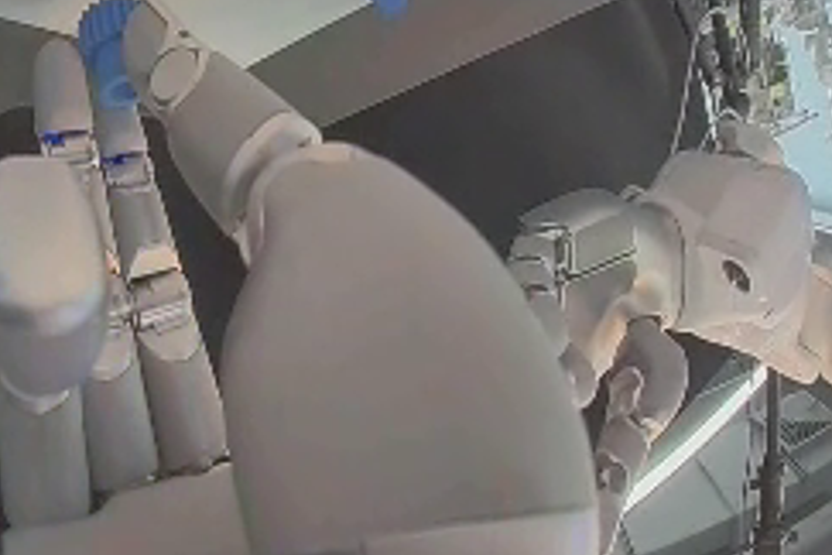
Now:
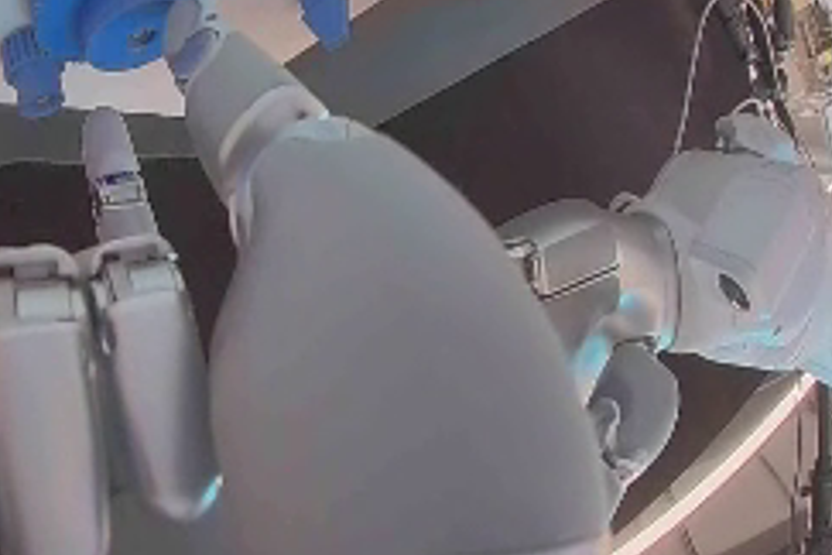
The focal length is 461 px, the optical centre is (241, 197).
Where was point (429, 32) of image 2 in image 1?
[440, 19]
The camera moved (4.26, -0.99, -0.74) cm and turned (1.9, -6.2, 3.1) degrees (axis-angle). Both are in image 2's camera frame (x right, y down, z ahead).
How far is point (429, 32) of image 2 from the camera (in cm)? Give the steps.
Same point in image 1: (440, 19)
Lens distortion: too large to triangulate
Depth by eye ≈ 33.0 cm
